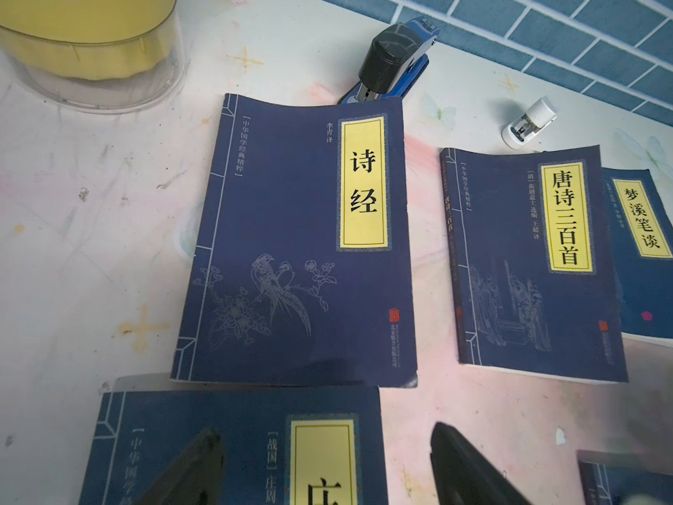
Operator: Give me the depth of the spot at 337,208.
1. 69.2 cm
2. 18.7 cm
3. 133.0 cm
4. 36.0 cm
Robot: 2
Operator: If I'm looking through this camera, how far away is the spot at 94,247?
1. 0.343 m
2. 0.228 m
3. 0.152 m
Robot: 3
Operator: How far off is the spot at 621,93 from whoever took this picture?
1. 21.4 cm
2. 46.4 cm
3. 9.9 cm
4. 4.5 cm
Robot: 2
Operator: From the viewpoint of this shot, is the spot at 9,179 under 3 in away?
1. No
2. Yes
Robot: 1
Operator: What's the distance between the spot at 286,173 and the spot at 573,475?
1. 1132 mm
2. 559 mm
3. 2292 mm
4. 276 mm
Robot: 4
